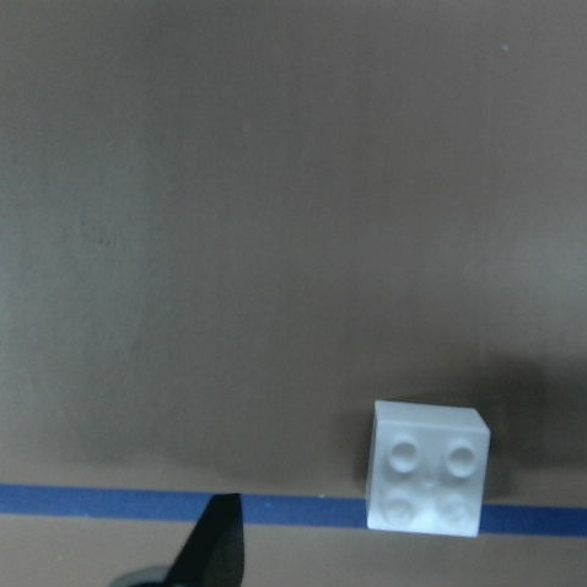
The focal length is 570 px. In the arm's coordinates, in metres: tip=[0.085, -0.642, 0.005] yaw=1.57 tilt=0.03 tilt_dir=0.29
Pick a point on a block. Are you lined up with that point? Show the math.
Block: at (430, 448)
Spot straight below the gripper: (419, 500)
Error right in the picture ≈ 0.003 m
Error up in the picture ≈ 0.017 m
Picture right, in the arm's axes = (cos(yaw), sin(yaw)) = (cos(1.57), sin(1.57)) = (0.001, 1.000)
Picture up, in the arm's axes = (-sin(yaw), cos(yaw)) = (-1.000, 0.001)
Move = error right × picture right + error up × picture up = 0.003 × (0.001, 1.000) + 0.017 × (-1.000, 0.001) = (-0.017, 0.003) m
Target = tip + move = (0.085, -0.642) + (-0.017, 0.003) = (0.068, -0.639) m
Distance to move = √((-0.017)² + 0.003²) = 0.017 m
Lined up (within 0.02 m)? 0.017 < 0.02, so yes
